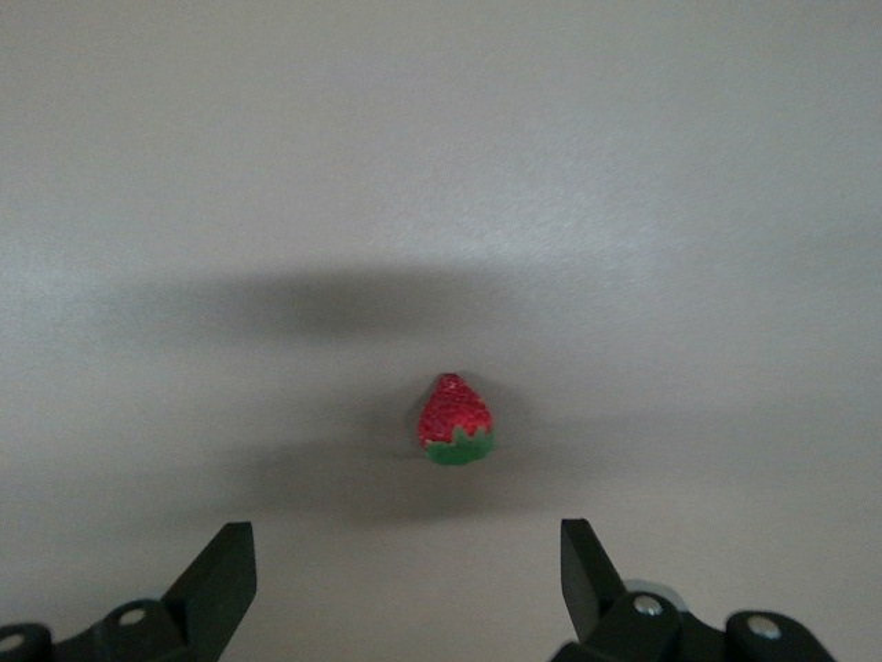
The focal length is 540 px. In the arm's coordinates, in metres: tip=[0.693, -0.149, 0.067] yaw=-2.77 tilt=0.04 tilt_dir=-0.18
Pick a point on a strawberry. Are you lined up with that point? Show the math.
Strawberry: at (455, 428)
Going straight down, the gripper lands at: (424, 446)
Offset right in the image ≈ 0.014 m
Offset up in the image ≈ 0.016 m
Image right, in the arm's axes = (cos(yaw), sin(yaw)) = (cos(-2.77), sin(-2.77)) = (-0.932, -0.363)
Image up, in the arm's axes = (-sin(yaw), cos(yaw)) = (0.363, -0.932)
Move = offset right × image right + offset up × image up = 0.014 × (-0.932, -0.363) + 0.016 × (0.363, -0.932) = (-0.007, -0.020) m
Goal = tip + move = (0.693, -0.149) + (-0.007, -0.020) = (0.686, -0.169) m
Distance to move = √((-0.007)² + (-0.020)²) = 0.021 m
Lined up (within 0.02 m)? 0.021 ≥ 0.02, so no
